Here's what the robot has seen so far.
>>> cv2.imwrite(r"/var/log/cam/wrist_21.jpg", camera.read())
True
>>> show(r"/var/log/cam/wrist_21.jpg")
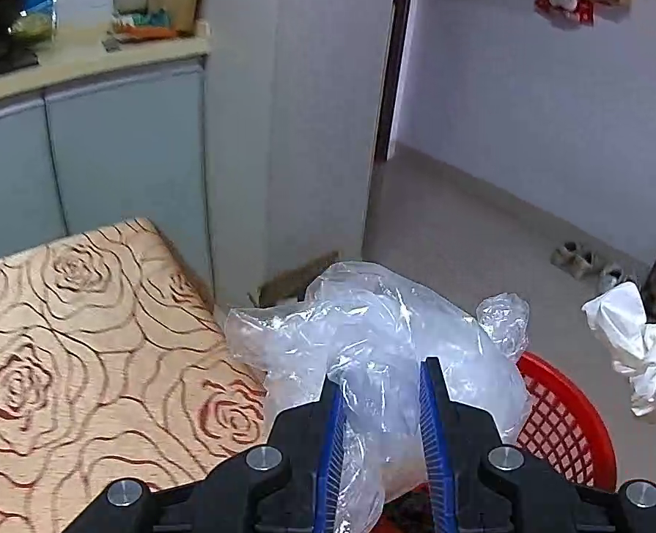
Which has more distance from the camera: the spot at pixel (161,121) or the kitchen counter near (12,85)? The spot at pixel (161,121)
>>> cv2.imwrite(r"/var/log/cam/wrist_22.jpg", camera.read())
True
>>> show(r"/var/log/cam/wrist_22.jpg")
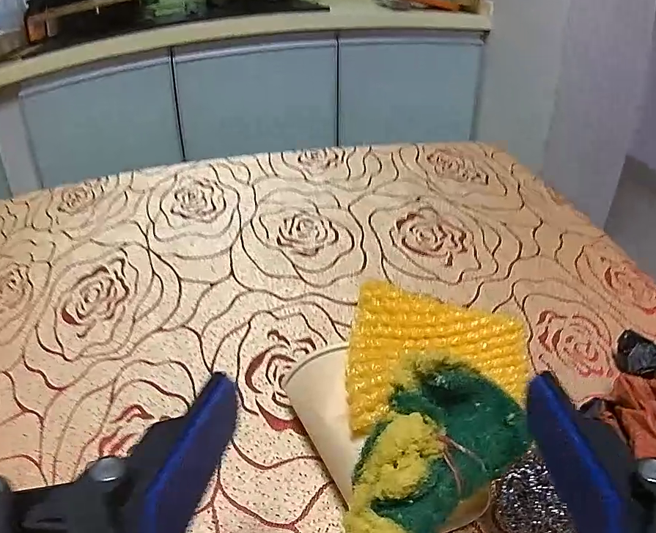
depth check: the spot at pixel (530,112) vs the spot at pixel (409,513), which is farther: The spot at pixel (530,112)
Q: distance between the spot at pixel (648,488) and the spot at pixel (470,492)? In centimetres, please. 7.1 cm
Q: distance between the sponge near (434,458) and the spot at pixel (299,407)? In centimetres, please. 8.5 cm
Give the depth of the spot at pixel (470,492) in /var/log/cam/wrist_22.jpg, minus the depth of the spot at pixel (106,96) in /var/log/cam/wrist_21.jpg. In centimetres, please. -71.5 cm
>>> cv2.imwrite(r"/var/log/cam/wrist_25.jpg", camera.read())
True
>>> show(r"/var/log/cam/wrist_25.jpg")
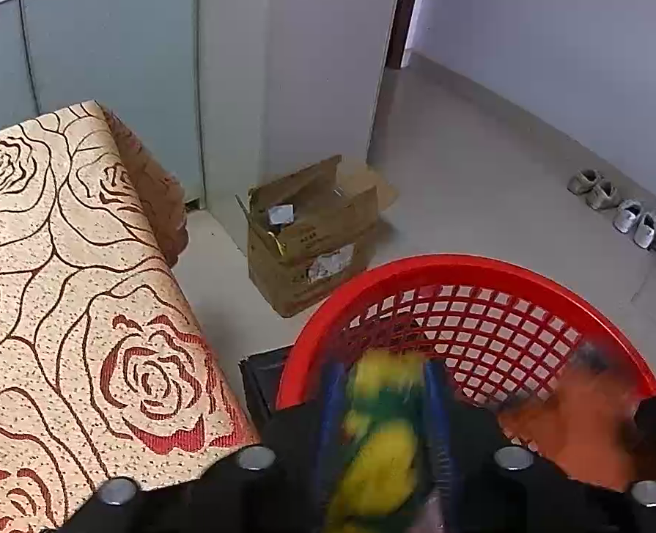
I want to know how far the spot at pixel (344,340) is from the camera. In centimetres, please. 22.5 cm
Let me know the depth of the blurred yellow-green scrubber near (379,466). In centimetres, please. 9.4 cm
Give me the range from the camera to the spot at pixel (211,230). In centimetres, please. 121.8 cm
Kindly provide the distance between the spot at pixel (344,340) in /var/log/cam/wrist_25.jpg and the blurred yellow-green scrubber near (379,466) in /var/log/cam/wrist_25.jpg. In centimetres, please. 13.1 cm
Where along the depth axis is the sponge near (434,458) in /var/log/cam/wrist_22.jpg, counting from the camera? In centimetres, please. 12.2 cm
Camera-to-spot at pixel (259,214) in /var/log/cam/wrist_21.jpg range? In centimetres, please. 99.0 cm
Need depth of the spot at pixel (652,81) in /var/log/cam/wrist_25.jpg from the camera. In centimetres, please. 126.7 cm
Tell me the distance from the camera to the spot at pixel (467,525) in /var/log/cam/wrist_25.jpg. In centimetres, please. 6.5 cm
